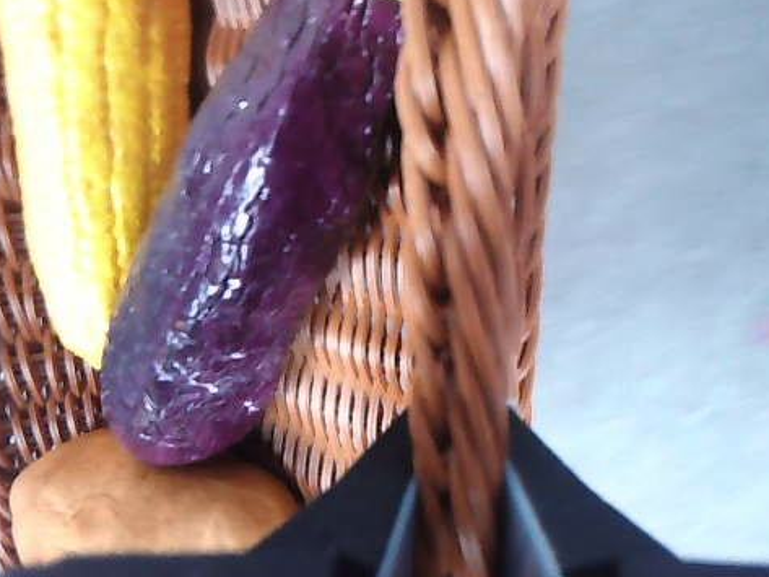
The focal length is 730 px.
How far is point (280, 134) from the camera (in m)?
0.148
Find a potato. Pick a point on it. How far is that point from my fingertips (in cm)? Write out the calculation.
Where the fingertips would meet: at (465, 417), depth ≈ 13.4 cm
Potato: at (135, 504), depth ≈ 20.5 cm
Forward = object depth - fingertip depth = 20.5 - 13.4 = 7.1 cm
Right of the fingertips ≈ -9.2 cm
Down from the fingertips ≈ 3.8 cm
Straight-line distance = √(forward² + right² + down²) = √(7.1² + (-9.2)² + 3.8²) = 12.2 cm
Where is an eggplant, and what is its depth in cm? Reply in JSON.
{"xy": [252, 213], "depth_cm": 15.4}
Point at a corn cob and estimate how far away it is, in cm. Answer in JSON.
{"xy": [90, 101], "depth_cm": 18.8}
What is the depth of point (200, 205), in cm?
15.8
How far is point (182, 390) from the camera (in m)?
0.176
